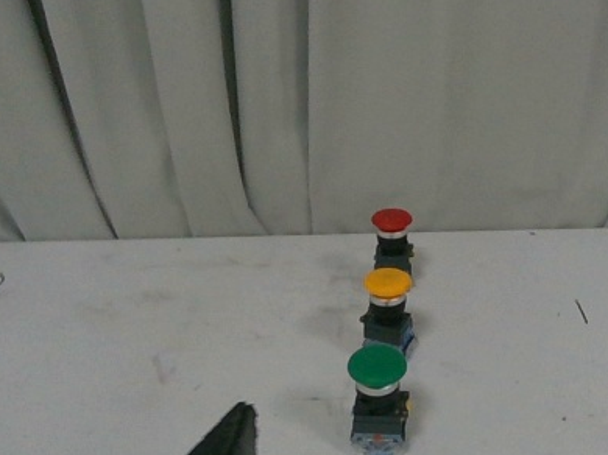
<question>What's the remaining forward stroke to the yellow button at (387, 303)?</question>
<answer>About 32.7 cm, forward only.</answer>
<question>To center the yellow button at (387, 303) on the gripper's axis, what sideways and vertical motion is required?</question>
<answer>You'd move 0.4 cm to the right and 19.5 cm down.</answer>
